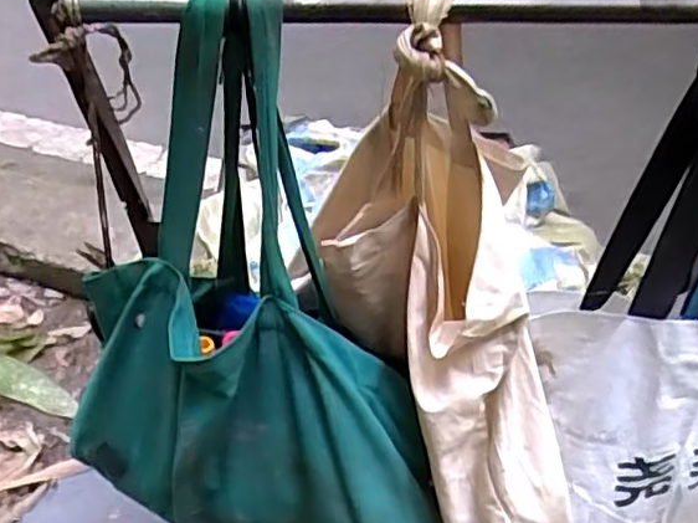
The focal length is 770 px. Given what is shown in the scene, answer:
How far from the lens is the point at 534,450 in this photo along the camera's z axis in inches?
26.63

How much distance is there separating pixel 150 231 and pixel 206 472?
0.244 meters

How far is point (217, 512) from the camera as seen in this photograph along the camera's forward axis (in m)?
0.766

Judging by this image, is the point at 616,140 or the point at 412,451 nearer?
the point at 412,451

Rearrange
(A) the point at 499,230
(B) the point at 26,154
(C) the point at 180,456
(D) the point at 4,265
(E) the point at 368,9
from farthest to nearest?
(B) the point at 26,154 > (D) the point at 4,265 > (C) the point at 180,456 > (A) the point at 499,230 > (E) the point at 368,9

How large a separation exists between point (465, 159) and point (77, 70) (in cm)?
30.2

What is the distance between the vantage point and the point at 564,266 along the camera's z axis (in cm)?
111.9

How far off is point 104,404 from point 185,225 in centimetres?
25.3

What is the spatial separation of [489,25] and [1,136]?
1.612m

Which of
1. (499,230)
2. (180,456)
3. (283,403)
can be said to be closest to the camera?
(499,230)

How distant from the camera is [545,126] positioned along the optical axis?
182.9 cm

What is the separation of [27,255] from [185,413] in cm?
91.5

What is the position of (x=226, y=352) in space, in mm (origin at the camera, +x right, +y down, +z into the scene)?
(-98, 72, 609)

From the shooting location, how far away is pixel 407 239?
639 millimetres

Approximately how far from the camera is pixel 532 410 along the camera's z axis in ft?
2.196

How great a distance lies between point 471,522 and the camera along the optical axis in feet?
2.298

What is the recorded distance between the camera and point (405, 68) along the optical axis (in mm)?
560

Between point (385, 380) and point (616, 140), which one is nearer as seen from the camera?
point (385, 380)

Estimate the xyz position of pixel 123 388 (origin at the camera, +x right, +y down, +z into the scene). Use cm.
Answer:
(-22.1, 12.4, 74.8)

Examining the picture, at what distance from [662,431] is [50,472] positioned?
0.853 m

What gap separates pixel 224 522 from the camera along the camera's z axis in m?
0.768

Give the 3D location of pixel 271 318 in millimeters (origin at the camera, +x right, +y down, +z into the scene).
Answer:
(-64, 47, 631)

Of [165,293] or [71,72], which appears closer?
[71,72]
